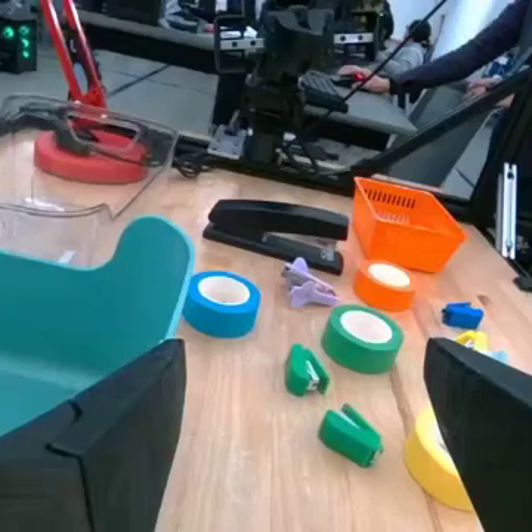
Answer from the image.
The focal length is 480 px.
Query: Does the black stapler located at (247, 226) measure wider than 30 millimetres across? Write 1 for yes and 0 for no.
Result: 1
Query: How far away does the black stapler located at (247, 226) sit from the point where this was shot, in millimeters? No need to be exact. Say it as you would aloud.
Result: five hundred eighteen millimetres
Query: longest dimension the black stapler located at (247, 226)
Use millimeters. No need to be exact. Say it as you would aloud.
Result: one hundred forty millimetres
